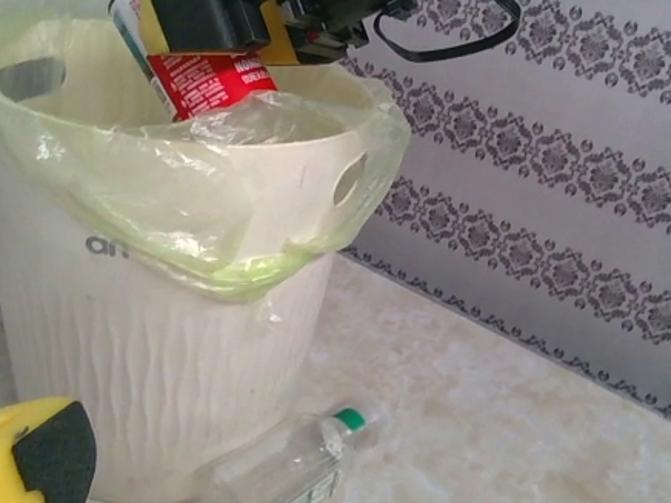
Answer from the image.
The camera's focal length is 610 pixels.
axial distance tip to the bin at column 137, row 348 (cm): 22
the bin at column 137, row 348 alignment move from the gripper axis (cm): 15 left, then 16 down
